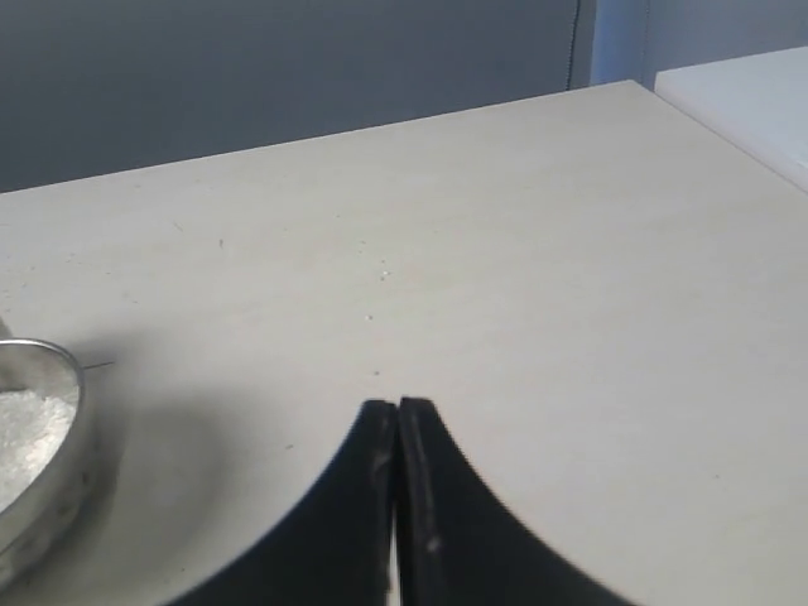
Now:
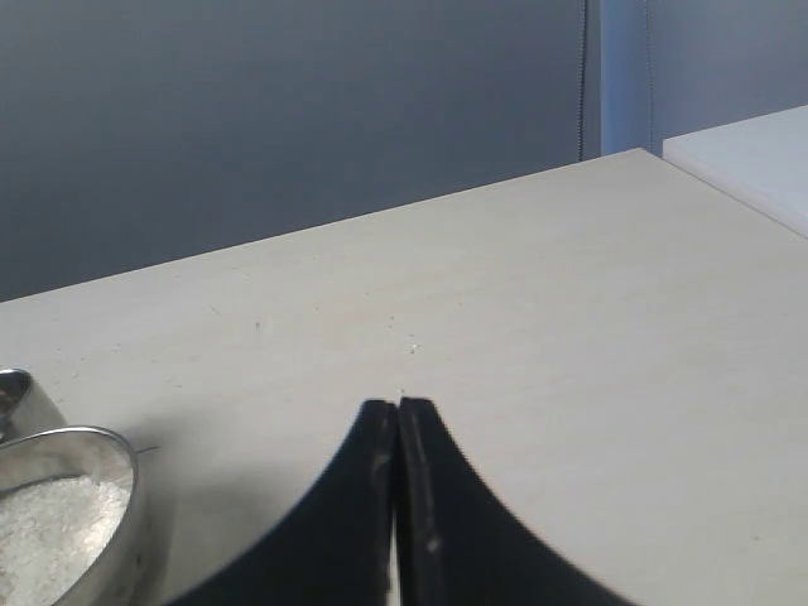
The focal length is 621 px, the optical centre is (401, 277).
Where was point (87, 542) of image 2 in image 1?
[29, 459]
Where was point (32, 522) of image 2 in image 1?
out of view
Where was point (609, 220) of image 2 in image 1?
[594, 153]
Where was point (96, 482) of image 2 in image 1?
[42, 397]
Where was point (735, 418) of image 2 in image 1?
[707, 361]
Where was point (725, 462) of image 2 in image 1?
[694, 405]
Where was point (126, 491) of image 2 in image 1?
[73, 408]
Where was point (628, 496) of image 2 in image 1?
[594, 434]
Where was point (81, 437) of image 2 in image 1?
[24, 351]
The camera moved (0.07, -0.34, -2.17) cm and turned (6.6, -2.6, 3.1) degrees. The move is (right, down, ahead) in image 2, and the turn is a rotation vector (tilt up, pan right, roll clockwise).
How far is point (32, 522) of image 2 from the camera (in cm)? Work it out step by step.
Same point in image 1: out of view, so can't triangulate
Depth ≈ 34.0 cm
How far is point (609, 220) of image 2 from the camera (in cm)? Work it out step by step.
Same point in image 1: (594, 153)
Lens distortion: small
With the camera's turn undone = (594, 153) rotated by (-6.6, 2.6, -3.1) degrees = (617, 214)
Shift in x = 617 - 609 = 8 px, too small to triangulate
Depth ≈ 59.1 cm
